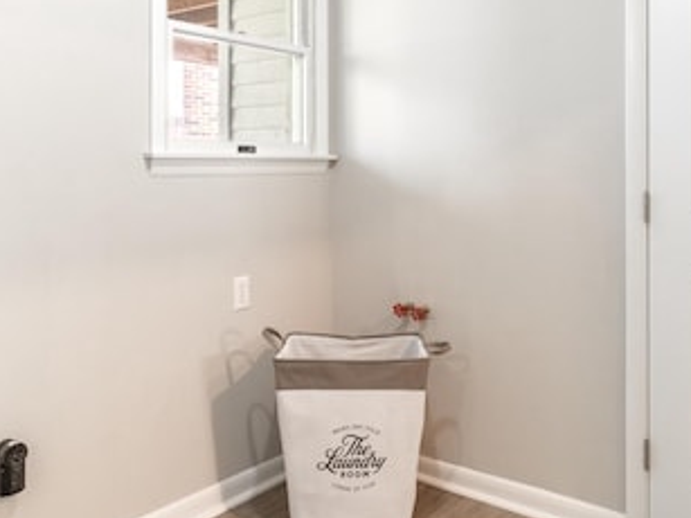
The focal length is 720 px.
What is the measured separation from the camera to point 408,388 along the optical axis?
249cm

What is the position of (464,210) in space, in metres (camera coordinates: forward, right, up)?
(2.82, 0.46, 0.19)

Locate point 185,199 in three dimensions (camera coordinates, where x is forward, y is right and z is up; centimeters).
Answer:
(251, -56, 21)

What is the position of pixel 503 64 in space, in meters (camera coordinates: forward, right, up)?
(2.66, 0.58, 0.73)

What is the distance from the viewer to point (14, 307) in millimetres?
2046

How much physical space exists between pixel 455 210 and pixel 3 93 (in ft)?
5.49

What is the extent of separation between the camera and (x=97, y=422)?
2301mm

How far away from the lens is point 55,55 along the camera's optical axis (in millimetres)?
2067

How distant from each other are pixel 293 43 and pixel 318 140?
0.42 m

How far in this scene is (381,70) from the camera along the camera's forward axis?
2962 millimetres

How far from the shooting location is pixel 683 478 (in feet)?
8.15

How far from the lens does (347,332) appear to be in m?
3.20

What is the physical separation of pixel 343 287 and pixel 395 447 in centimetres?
87

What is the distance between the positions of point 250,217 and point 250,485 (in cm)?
103

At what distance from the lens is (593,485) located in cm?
265

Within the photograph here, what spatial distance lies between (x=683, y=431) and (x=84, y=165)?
2.08 m

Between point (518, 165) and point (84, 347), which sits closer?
point (84, 347)

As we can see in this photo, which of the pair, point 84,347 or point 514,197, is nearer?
point 84,347

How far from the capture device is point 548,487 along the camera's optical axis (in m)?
2.75

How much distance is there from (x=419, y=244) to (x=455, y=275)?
7.7 inches
